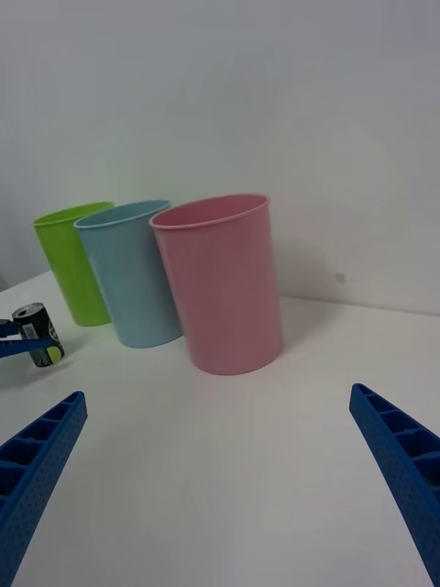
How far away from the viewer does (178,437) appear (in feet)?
1.357

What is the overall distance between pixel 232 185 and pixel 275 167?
0.085 metres

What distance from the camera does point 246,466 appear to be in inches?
14.15

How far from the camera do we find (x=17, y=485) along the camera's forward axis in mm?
104

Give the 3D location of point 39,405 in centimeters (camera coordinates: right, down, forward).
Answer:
(-25.8, 16.0, 52.2)

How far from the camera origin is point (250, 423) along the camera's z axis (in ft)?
1.336

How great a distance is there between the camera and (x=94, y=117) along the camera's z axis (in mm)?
731

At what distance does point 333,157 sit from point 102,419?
46.7 cm

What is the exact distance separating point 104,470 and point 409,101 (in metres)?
0.541

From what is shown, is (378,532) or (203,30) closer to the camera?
(378,532)

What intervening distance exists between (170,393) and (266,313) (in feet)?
0.552

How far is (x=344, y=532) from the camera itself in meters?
0.282

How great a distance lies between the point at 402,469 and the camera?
100mm

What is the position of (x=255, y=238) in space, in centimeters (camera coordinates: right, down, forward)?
(4.5, -6.7, 41.4)

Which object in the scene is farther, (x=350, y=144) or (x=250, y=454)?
(x=350, y=144)

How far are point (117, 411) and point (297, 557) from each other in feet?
0.925

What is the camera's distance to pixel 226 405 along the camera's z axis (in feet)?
1.442

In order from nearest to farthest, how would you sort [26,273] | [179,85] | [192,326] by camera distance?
1. [192,326]
2. [179,85]
3. [26,273]

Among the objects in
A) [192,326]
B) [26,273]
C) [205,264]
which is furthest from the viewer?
[26,273]

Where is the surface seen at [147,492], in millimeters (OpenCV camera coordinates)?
(-70, 197, 361)

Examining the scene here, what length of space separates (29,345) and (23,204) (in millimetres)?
684

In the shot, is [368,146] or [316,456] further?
[368,146]

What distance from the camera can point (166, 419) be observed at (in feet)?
1.453
